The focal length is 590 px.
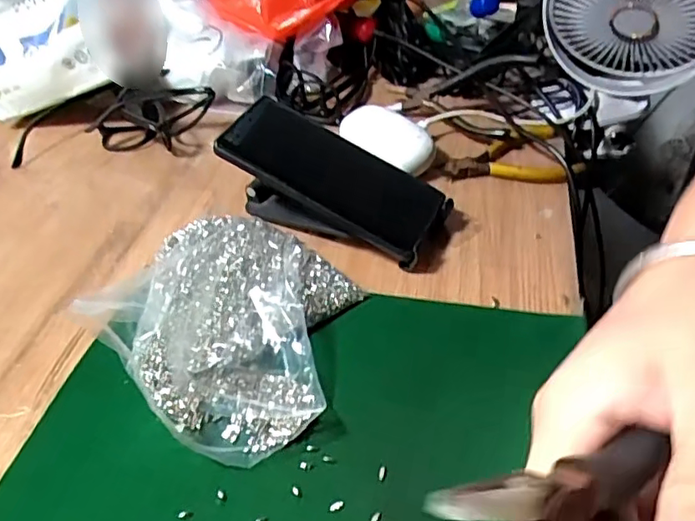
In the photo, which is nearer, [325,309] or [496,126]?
[325,309]

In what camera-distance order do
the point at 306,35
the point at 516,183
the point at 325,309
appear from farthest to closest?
the point at 306,35
the point at 516,183
the point at 325,309

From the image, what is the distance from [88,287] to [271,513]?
0.741 feet

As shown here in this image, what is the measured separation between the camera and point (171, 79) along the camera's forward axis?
1.970ft

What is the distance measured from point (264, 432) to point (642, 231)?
864 millimetres

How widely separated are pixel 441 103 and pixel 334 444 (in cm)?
36.1

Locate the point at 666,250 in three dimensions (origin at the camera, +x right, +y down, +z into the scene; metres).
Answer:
(0.101, -0.003, 0.187)

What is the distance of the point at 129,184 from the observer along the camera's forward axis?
0.521 meters

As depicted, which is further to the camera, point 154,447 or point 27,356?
point 27,356

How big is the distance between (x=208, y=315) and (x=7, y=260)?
0.639ft

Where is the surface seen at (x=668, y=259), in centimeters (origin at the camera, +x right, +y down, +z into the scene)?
(10.1, 0.0, 18.5)

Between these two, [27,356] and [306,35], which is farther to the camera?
[306,35]

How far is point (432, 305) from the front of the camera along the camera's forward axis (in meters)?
0.398

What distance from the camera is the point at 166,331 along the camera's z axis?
0.369m

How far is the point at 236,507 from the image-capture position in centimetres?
30.1

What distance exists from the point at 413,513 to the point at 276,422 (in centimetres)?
8.9

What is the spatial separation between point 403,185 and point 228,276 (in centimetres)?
15.8

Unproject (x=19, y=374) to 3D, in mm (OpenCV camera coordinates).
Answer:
(-208, 72, 375)

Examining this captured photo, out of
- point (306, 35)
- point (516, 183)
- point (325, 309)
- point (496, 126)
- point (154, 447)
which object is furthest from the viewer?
point (306, 35)

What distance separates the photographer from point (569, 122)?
549mm

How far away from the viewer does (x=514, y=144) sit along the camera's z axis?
0.531 meters

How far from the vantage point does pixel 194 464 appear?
1.036ft

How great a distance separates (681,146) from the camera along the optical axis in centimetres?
134.6
